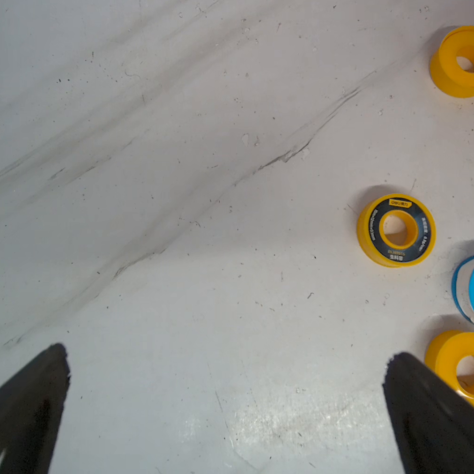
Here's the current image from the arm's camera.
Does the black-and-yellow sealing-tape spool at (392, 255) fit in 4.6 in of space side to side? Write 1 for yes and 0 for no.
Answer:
1
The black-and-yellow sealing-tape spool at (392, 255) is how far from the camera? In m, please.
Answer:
0.244 m.
